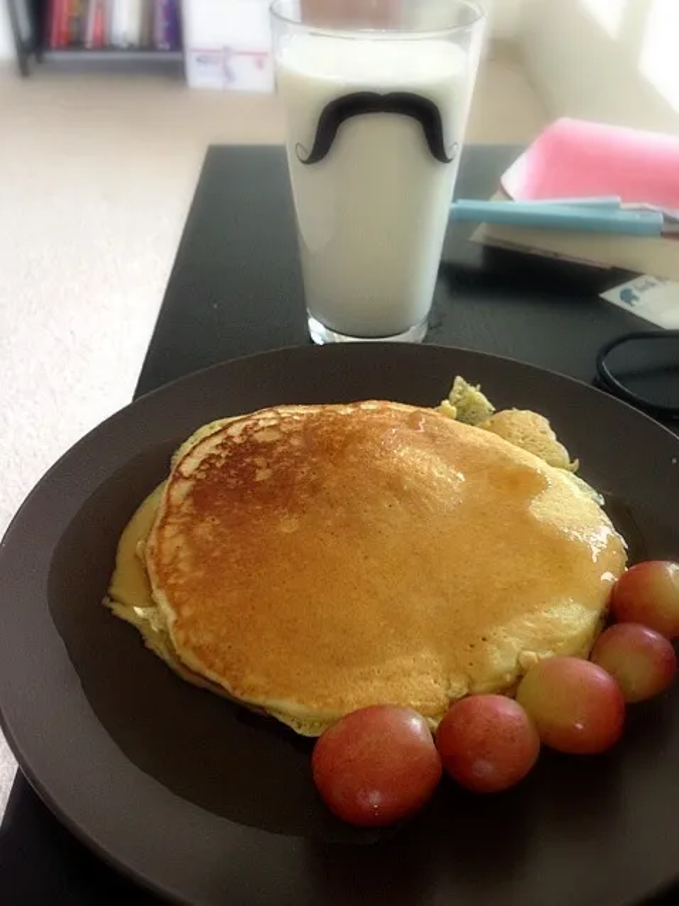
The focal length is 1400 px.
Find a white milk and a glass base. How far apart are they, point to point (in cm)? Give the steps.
White milk: pixel (371, 179), depth ≈ 61.0 cm
Glass base: pixel (337, 337), depth ≈ 66.3 cm
Difference across the image ≈ 6.6 cm
Depth difference = 66.3 - 61.0 = 5.3 cm
Straight-line distance = sqrt(difference across the image^2 + depth difference^2) = sqrt(6.6^2 + 5.3^2) = 8.5 cm
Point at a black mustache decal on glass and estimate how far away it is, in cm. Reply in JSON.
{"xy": [378, 107], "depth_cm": 58.7}
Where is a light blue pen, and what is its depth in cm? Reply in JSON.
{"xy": [561, 216], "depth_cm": 71.1}
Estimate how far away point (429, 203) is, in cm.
62.5
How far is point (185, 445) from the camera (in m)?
0.56
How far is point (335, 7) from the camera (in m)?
0.65
